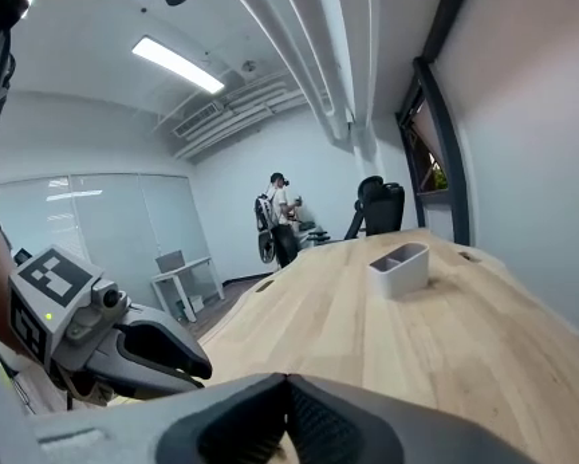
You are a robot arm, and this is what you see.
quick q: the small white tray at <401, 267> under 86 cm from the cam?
Yes
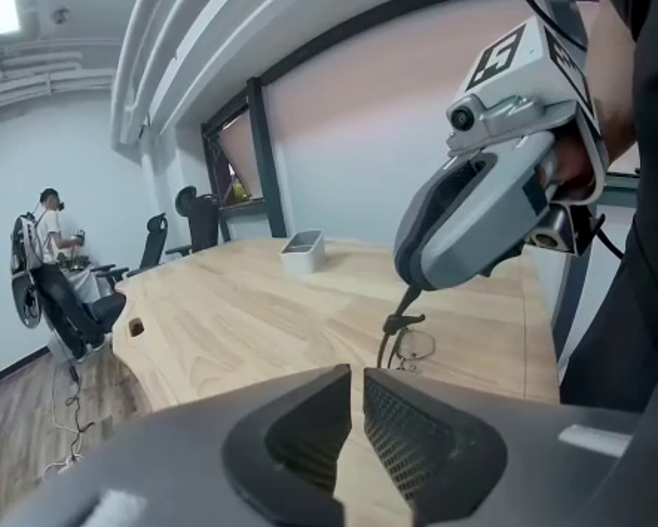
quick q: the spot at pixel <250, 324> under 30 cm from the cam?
No
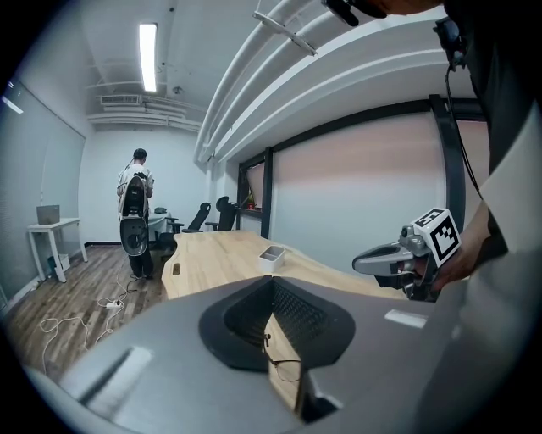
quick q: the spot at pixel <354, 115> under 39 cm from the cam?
No
